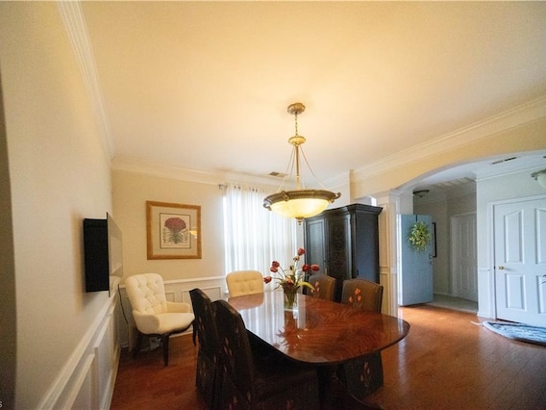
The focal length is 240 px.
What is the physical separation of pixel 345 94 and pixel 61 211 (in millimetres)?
2020

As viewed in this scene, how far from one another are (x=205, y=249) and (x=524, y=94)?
405 cm

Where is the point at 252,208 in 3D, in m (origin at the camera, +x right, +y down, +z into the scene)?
(-0.37, 0.06, 4.26)

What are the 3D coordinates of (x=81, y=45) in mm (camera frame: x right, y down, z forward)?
(-1105, -914, 1357)

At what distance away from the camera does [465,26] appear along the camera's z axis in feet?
4.51

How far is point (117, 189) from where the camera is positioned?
3.29 meters

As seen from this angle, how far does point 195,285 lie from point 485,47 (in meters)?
4.04

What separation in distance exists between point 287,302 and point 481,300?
4.21 metres

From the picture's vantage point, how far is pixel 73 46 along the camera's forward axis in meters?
1.30

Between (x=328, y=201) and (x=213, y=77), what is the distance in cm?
137

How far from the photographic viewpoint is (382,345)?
4.58ft

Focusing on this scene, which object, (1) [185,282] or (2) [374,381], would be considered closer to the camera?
(2) [374,381]

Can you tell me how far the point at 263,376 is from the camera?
1515 millimetres

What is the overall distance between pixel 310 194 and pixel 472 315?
4.58 meters

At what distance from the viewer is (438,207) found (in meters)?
6.28

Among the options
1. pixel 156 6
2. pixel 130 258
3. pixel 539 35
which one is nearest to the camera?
pixel 156 6

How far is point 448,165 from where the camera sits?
2843 millimetres

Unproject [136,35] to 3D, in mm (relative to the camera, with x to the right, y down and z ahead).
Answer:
(-791, -977, 1365)

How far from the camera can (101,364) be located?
5.59 ft

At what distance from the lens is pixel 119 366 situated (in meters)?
2.65

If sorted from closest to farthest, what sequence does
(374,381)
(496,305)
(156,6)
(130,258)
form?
(156,6)
(374,381)
(130,258)
(496,305)

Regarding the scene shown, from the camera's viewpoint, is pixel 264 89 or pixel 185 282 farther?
pixel 185 282

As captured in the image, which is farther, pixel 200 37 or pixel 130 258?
pixel 130 258
